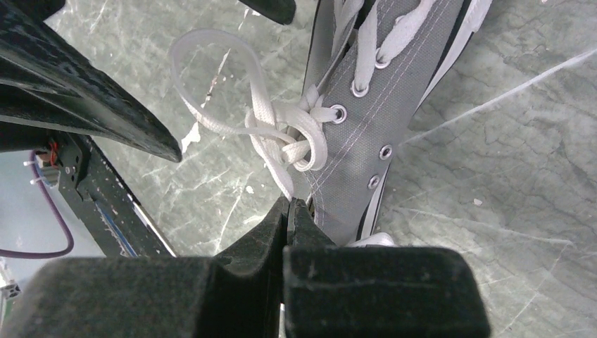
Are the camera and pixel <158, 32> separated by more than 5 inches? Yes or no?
yes

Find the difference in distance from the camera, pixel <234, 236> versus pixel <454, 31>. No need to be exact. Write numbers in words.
six inches

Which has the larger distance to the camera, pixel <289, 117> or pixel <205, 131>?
pixel <205, 131>

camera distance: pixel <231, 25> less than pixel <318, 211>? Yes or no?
no

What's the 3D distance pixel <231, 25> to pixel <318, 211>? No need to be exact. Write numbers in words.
seven inches

